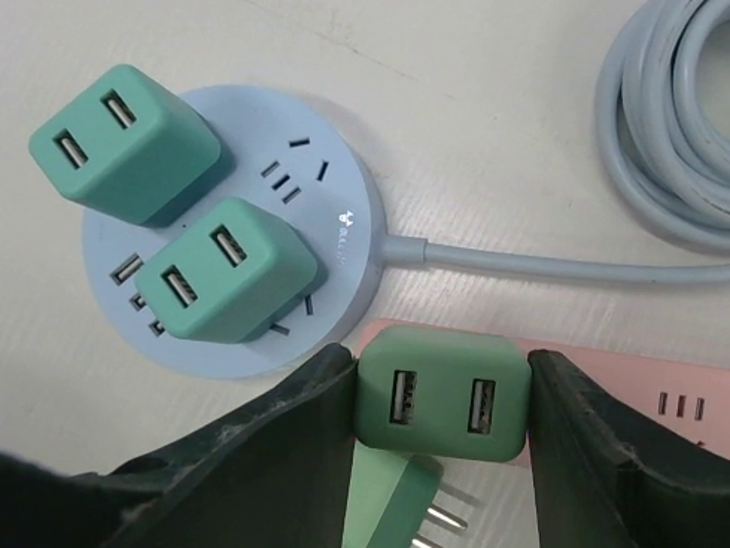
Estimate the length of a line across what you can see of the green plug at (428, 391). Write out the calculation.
Real size ≈ 3.7 cm
Edge pixels: (357, 384), (528, 402)
Size in pixels = sqrt((528 - 357)^2 + (402 - 384)^2) = 172 px
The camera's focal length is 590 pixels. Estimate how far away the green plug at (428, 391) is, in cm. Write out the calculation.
Distance = focal length * real size / size in pixels = 590 * 3.7 / 172 = 12.7 cm
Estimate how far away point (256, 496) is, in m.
0.071
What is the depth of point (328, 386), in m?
0.113
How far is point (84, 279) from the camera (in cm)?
24.0
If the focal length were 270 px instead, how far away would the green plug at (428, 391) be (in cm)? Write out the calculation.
Distance = focal length * real size / size in pixels = 270 * 3.7 / 172 = 5.8 cm
